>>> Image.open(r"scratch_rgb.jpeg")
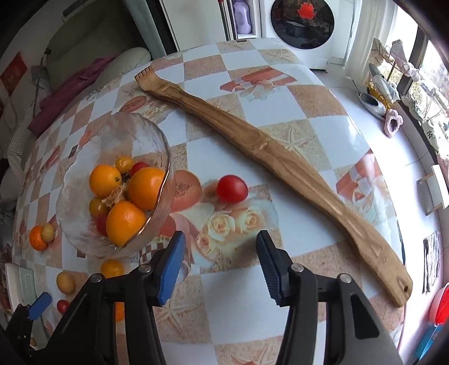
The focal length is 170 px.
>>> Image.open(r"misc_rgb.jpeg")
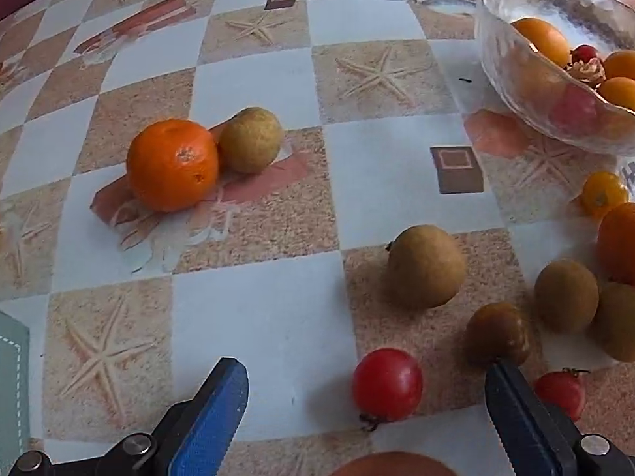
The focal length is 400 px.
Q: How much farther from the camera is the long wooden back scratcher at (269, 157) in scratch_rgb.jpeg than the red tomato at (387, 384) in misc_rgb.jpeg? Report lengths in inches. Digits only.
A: 1.1
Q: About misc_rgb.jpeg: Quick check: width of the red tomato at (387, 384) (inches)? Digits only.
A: 0.8
